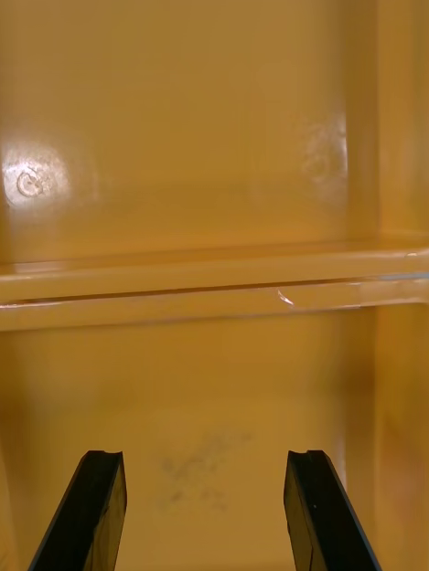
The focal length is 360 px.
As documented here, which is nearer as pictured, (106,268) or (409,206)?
(106,268)

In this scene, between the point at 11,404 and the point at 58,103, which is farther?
the point at 11,404

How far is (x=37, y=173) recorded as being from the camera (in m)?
0.256

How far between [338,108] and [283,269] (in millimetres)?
140

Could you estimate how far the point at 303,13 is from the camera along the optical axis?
0.251m

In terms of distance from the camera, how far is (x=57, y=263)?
0.251 m

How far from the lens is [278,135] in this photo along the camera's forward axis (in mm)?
261

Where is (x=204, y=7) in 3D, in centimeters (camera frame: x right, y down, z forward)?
(-0.7, -19.2, 24.7)

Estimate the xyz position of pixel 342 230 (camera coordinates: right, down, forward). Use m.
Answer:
(0.096, -0.041, 0.272)

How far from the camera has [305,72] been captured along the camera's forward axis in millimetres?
256

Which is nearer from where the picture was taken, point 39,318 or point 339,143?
point 39,318

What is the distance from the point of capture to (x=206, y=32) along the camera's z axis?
0.818 ft

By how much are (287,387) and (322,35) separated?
0.260 meters

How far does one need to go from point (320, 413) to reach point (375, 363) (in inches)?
2.32

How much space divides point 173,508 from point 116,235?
0.740 ft

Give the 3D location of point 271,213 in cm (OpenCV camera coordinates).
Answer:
(4.2, -5.3, 26.7)

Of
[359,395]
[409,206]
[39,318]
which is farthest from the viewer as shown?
[359,395]

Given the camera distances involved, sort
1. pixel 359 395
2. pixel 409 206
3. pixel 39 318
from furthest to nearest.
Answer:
1. pixel 359 395
2. pixel 409 206
3. pixel 39 318

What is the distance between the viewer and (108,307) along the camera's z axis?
20.5 centimetres

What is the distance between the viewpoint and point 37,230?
0.856ft

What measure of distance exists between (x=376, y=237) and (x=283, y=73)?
0.449 ft

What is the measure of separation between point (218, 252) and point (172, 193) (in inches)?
2.25

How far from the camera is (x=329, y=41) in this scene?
254 millimetres
